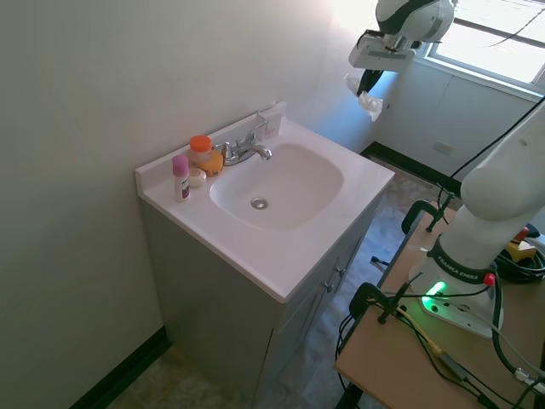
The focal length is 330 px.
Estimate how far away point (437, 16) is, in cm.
73.3
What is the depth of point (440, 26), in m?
0.748
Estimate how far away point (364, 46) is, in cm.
86.5
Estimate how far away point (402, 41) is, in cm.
86.1
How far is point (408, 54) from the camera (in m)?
0.936
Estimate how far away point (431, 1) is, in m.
0.651
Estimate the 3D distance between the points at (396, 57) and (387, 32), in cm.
20.4
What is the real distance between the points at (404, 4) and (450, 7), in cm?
13.5
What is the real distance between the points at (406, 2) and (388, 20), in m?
0.050
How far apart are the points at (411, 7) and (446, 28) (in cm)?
13.5
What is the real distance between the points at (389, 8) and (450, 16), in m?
0.146
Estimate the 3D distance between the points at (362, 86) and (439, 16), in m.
0.287
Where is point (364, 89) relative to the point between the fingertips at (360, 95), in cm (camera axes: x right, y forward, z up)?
0.5, -2.8, 0.9
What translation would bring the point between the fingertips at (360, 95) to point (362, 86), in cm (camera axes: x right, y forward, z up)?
-0.3, -2.9, 1.6
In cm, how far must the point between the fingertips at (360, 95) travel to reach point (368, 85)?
4.0
